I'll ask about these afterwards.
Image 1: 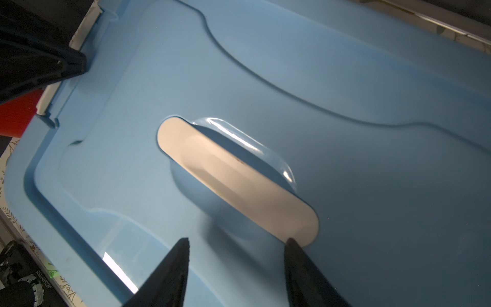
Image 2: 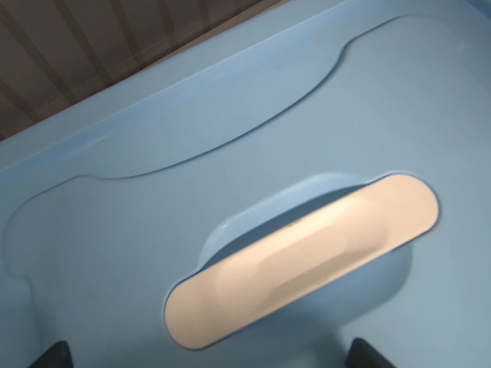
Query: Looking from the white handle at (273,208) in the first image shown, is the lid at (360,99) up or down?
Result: up
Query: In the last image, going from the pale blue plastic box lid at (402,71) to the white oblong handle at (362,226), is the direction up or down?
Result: down
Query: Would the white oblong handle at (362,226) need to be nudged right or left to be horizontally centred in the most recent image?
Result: left
